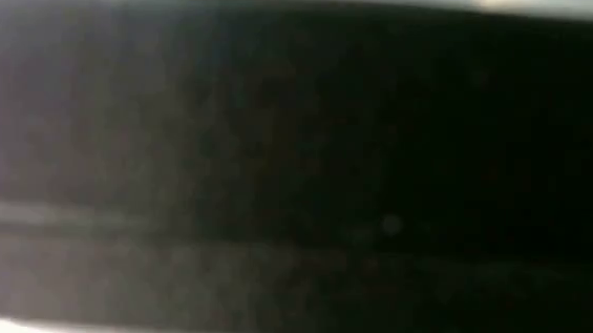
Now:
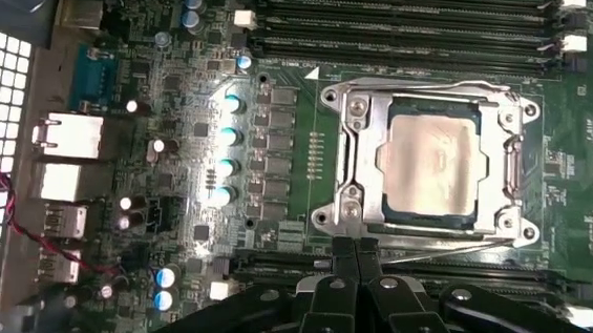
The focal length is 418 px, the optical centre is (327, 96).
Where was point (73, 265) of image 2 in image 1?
out of view
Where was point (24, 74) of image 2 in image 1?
out of view
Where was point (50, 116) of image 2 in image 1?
out of view
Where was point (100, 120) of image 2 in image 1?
out of view
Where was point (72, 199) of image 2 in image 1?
out of view
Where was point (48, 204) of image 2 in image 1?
out of view
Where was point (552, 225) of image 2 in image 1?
out of view
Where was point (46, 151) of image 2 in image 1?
out of view
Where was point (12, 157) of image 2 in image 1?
out of view
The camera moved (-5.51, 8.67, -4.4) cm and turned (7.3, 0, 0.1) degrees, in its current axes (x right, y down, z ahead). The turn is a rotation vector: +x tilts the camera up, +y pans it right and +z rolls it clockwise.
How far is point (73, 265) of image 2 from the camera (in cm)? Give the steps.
Match in image 1: out of view, so can't triangulate
Depth by eye: about 17.0 cm
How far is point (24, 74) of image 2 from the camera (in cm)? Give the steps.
Match in image 1: out of view, so can't triangulate
Depth by eye: about 15.7 cm
